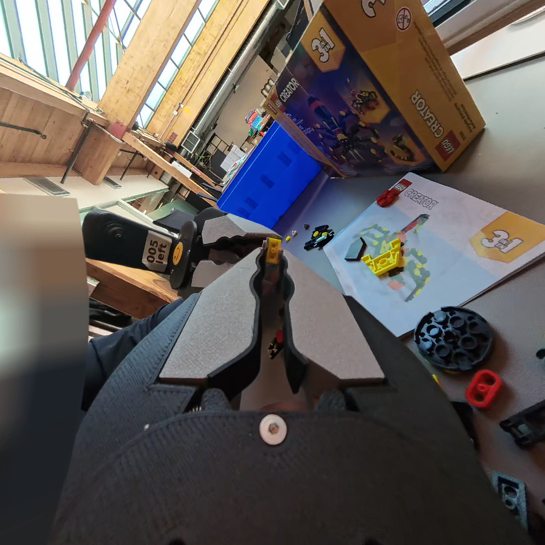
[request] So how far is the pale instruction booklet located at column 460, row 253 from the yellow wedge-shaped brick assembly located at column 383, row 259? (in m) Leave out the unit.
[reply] 0.046
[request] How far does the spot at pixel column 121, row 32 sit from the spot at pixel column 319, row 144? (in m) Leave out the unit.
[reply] 6.725
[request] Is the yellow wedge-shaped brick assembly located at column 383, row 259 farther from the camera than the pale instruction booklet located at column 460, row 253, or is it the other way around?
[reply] yellow wedge-shaped brick assembly
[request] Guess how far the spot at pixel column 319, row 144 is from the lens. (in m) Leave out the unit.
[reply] 0.280
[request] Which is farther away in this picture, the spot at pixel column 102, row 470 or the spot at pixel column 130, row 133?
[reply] spot at pixel column 130, row 133
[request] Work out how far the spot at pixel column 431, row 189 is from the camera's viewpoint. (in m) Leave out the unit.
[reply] 0.177
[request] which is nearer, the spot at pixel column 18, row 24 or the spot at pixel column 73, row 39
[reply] spot at pixel column 18, row 24
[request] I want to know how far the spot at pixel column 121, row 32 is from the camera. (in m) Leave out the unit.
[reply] 4.378
